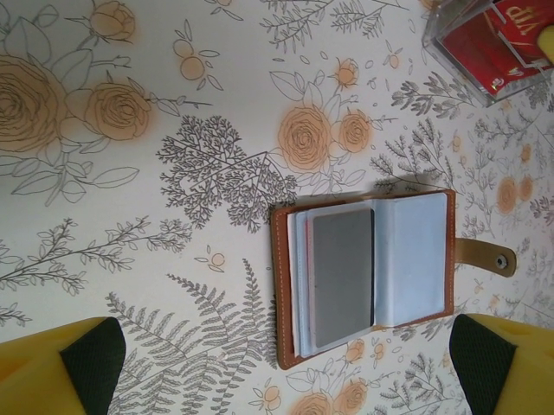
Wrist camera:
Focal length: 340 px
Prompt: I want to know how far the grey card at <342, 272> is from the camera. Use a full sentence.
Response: In this image, the depth of the grey card at <342, 272> is roughly 221mm.

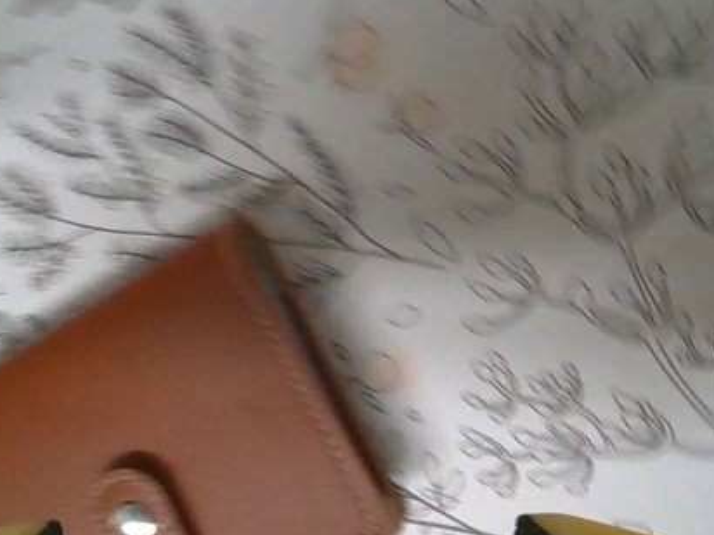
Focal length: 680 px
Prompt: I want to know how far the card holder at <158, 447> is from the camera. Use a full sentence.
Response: In this image, the depth of the card holder at <158, 447> is roughly 141mm.

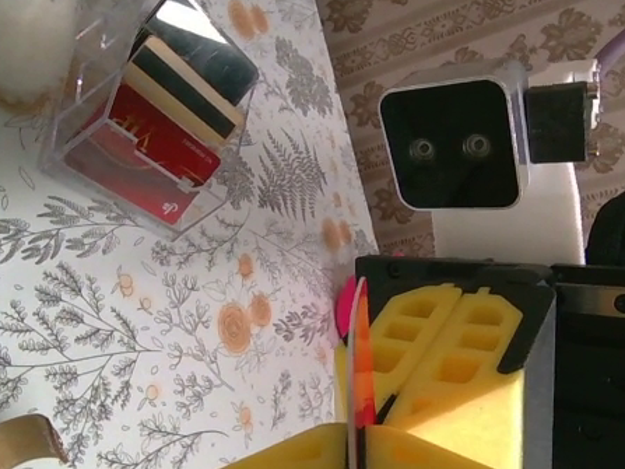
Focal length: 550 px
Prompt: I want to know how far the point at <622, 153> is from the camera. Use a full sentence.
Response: In this image, the depth of the point at <622, 153> is roughly 639mm.

